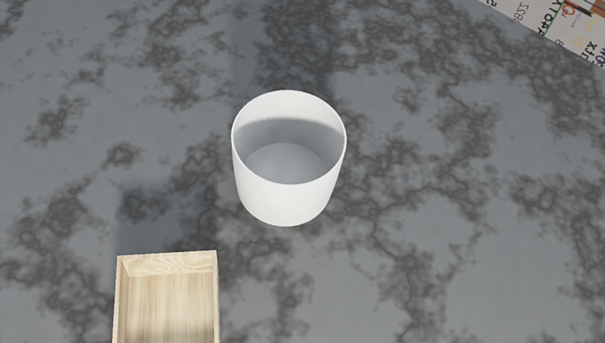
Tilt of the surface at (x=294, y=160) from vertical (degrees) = 90
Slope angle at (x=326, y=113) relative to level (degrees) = 90
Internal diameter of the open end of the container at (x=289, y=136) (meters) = 0.070
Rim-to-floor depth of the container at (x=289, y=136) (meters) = 0.058
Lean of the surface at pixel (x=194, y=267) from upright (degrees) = 0
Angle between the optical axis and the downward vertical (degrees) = 31
